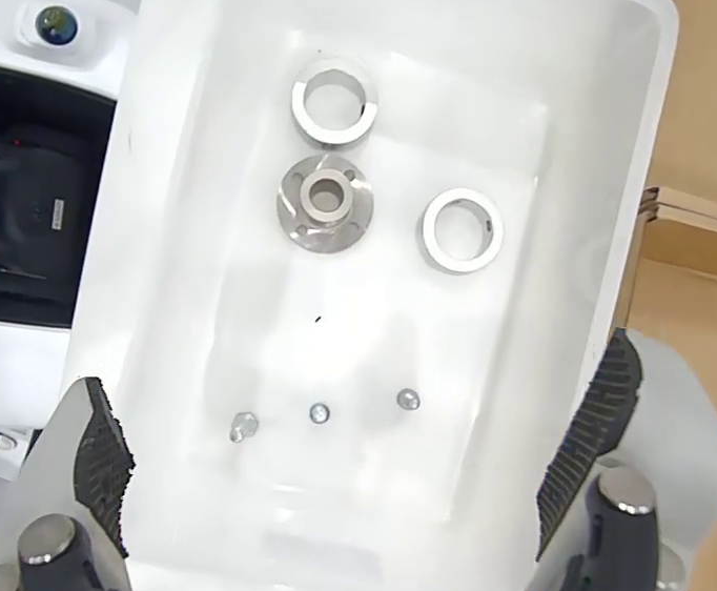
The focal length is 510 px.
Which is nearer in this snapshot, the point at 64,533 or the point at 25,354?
the point at 64,533

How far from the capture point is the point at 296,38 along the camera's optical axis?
31.6cm

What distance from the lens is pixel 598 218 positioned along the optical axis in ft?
0.83

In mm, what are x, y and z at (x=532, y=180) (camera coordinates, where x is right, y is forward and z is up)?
(105, 322, 71)

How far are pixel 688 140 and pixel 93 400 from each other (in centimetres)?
37.4

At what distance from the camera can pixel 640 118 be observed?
0.754 feet

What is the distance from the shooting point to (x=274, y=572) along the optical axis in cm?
20.5

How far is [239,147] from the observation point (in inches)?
12.14

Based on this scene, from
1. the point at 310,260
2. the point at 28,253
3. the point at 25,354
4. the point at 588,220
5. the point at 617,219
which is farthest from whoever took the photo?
the point at 28,253

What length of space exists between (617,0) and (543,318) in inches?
6.64

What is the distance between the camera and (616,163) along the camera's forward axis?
24.4 centimetres

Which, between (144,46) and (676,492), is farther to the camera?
(144,46)

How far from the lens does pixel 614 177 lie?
0.24 metres

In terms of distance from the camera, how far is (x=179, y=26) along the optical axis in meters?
0.31

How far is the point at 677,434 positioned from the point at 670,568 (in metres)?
0.02

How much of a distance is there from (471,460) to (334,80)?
242 millimetres

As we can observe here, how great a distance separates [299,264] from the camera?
30.6cm

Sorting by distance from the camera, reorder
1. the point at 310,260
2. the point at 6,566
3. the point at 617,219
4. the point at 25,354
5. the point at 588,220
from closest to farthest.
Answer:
the point at 6,566 < the point at 617,219 < the point at 588,220 < the point at 310,260 < the point at 25,354

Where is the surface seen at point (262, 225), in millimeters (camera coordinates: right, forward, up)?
(-61, 306, 40)

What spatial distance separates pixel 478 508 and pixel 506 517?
0.02 metres

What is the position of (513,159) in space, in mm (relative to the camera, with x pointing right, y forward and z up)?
(93, 322, 84)

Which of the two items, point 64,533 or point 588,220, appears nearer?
point 64,533

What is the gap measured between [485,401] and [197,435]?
0.576ft
